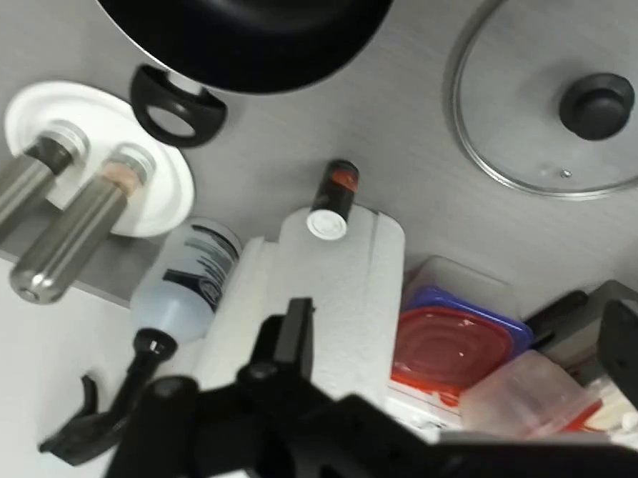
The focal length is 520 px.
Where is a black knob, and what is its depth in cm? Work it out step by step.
Pixel: (598, 101)
Opposite edges: (584, 138), (608, 73)
Size in pixels = √((608 - 584)² + (138 - 73)²) = 69 px
True size ≈ 5.8 cm
Depth = focal length × true size / size in pixels = 520 × 5.8 / 69 = 43.7 cm
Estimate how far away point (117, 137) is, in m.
0.610
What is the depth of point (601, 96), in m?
0.445
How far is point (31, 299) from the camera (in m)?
0.500
